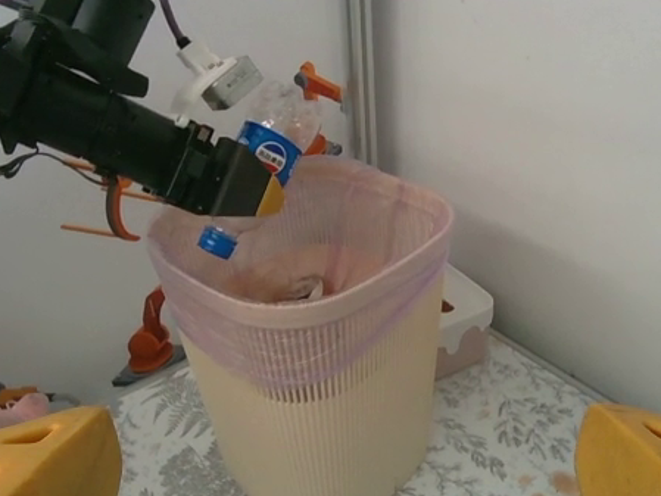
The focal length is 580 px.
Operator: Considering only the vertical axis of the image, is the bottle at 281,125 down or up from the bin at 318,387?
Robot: up
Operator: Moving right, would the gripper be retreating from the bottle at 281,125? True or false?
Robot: True
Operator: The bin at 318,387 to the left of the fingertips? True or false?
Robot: True
